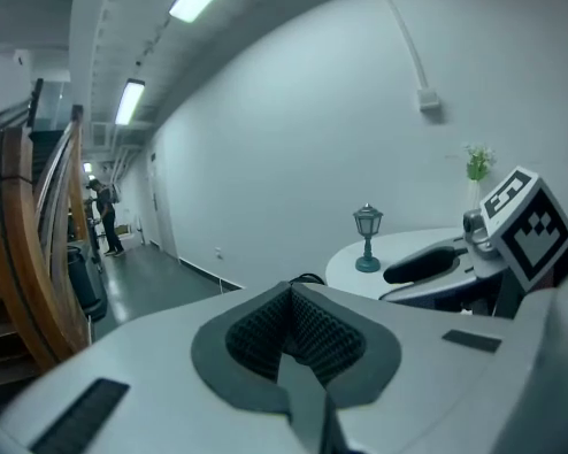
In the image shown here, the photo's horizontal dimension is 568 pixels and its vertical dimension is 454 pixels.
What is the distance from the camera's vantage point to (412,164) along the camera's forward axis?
25.42 inches

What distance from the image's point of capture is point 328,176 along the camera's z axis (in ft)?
2.95

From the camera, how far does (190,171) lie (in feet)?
5.77

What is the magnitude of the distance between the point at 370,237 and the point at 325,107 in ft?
2.45

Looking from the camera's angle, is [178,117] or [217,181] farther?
[178,117]

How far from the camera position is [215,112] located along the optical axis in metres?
1.30

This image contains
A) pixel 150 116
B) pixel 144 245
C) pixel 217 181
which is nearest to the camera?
pixel 217 181

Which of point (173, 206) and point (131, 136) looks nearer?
point (173, 206)

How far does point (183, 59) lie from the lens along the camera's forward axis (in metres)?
1.22

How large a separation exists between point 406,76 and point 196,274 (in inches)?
108.53

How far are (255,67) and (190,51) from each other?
1.05 m

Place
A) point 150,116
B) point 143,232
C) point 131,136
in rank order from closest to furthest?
1. point 150,116
2. point 131,136
3. point 143,232

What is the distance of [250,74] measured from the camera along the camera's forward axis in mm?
985

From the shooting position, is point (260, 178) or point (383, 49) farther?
point (260, 178)

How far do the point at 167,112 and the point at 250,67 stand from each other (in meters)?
1.79

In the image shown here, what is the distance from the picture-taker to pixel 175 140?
1863mm

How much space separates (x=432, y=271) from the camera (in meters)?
0.18

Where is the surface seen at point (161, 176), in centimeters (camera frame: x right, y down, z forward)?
(-197.5, -74.6, 238.2)

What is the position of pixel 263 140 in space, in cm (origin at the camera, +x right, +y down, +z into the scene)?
(-14.0, -58.1, 107.8)

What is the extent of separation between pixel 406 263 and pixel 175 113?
106.01 inches

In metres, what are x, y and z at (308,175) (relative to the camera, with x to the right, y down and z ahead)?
(0.143, -0.297, 0.963)

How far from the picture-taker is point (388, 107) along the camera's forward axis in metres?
0.62

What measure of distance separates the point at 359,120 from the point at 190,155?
5.740 feet
